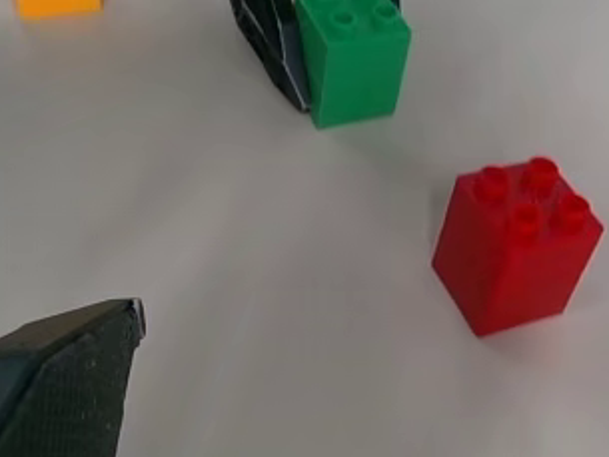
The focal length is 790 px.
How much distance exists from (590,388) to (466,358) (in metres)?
0.036

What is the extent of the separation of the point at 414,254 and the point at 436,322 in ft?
0.089

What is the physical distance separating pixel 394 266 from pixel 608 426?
0.077 m

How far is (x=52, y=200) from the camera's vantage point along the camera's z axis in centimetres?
24.9

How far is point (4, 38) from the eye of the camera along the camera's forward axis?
1.004 feet

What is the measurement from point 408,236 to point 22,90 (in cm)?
14.4

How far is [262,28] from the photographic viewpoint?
0.938 ft

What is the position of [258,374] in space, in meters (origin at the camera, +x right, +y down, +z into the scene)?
(-0.012, 0.038, 0.209)

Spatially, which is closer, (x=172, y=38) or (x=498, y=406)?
(x=498, y=406)

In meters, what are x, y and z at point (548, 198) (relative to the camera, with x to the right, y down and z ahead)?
(0.068, -0.009, 0.215)

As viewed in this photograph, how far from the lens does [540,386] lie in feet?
0.698

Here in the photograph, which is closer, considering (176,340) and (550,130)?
(176,340)

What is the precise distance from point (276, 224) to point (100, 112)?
78 mm

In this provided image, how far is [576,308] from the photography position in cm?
23.4

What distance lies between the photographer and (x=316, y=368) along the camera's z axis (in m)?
0.212

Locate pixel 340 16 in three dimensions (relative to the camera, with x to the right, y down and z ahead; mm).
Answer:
(12, -71, 268)

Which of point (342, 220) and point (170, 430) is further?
point (342, 220)

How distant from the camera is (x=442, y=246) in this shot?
0.234 m

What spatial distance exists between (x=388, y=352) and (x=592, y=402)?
58mm

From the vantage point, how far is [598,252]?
252 mm

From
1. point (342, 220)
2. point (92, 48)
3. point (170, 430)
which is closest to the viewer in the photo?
point (170, 430)

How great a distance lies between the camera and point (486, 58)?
0.327 metres

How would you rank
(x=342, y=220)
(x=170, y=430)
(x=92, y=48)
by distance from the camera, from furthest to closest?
(x=92, y=48) → (x=342, y=220) → (x=170, y=430)
